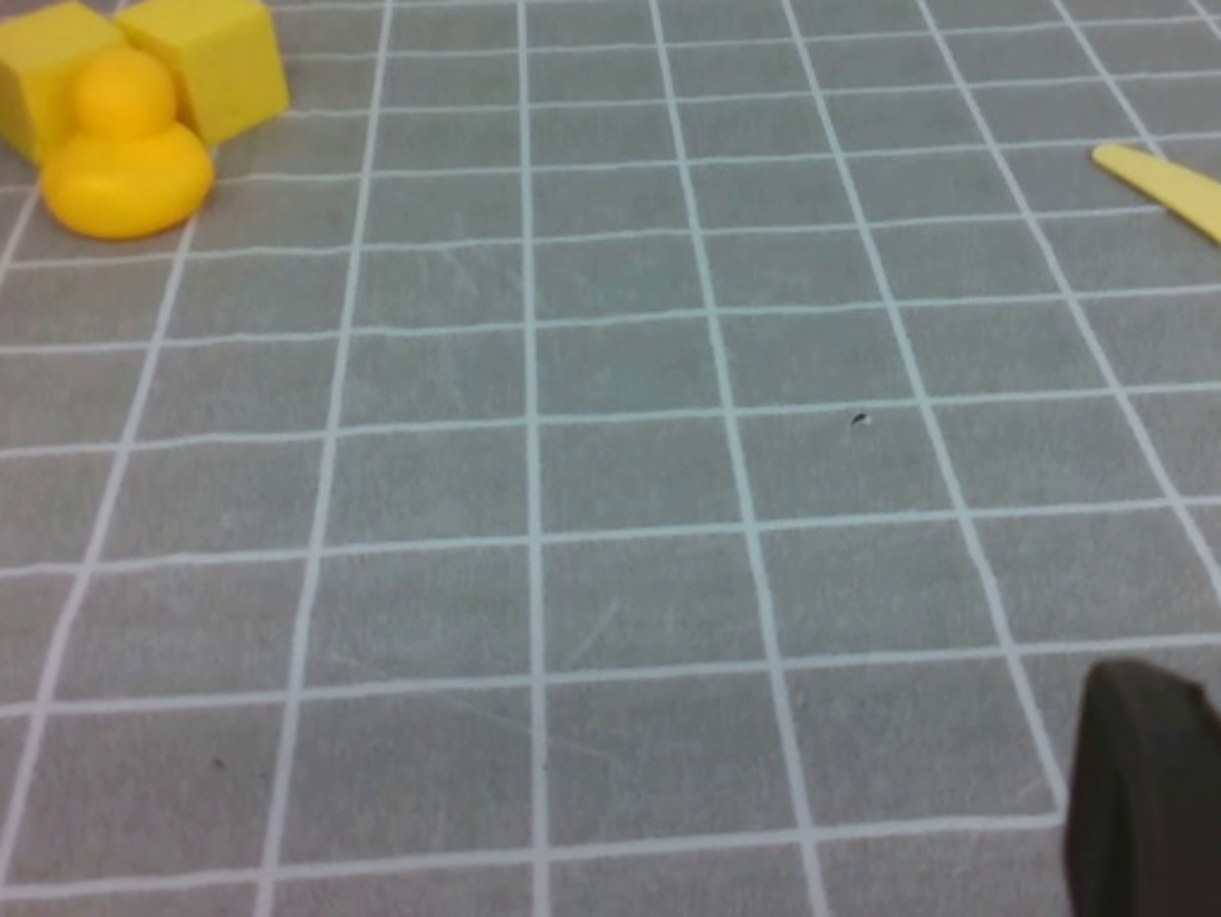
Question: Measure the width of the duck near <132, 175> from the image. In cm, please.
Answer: 4.3 cm

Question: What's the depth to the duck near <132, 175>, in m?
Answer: 0.423 m

